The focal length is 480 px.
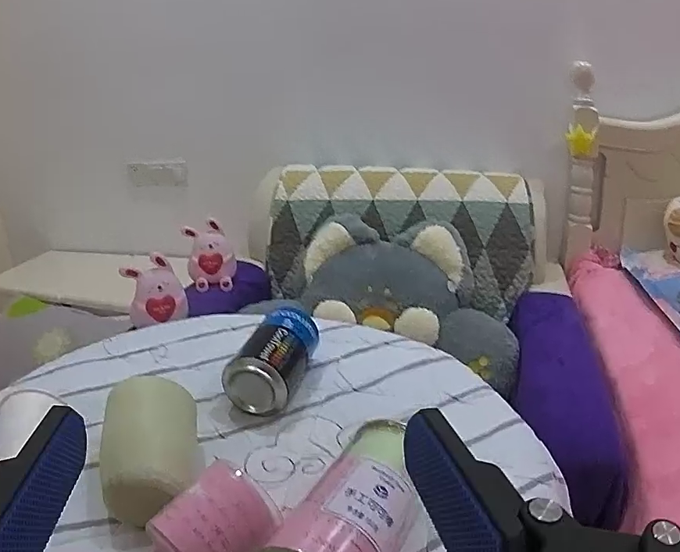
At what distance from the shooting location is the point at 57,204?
1722 millimetres

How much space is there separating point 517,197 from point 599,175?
0.271m

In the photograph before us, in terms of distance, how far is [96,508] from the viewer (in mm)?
309

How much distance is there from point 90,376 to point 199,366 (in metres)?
0.129

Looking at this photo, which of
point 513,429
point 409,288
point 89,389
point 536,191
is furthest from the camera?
point 536,191

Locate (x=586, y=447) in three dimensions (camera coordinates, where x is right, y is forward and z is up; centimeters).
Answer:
(36.0, 58.9, -23.2)

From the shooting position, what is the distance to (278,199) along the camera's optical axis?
49.93 inches

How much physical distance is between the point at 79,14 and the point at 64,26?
9.1 cm

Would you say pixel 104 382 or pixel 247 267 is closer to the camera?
pixel 104 382

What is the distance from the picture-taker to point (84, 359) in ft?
1.709

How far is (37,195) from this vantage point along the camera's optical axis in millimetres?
1740

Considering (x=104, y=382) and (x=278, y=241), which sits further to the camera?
(x=278, y=241)

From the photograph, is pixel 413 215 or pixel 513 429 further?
pixel 413 215

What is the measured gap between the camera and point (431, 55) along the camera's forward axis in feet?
3.886

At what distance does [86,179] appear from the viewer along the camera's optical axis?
163.6 cm

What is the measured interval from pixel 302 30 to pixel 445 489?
137.3cm

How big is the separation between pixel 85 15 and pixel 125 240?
88.8 centimetres

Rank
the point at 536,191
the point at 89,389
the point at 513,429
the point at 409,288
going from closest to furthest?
the point at 513,429 → the point at 89,389 → the point at 409,288 → the point at 536,191

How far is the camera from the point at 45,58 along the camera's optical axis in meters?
1.493

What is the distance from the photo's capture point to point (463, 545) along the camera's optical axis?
8.4cm

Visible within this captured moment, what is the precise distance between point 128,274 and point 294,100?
2.450ft

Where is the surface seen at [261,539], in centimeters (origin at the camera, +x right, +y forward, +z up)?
(-4.4, 27.4, -16.9)

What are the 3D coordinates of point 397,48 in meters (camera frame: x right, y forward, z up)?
(0.178, 1.200, 0.611)
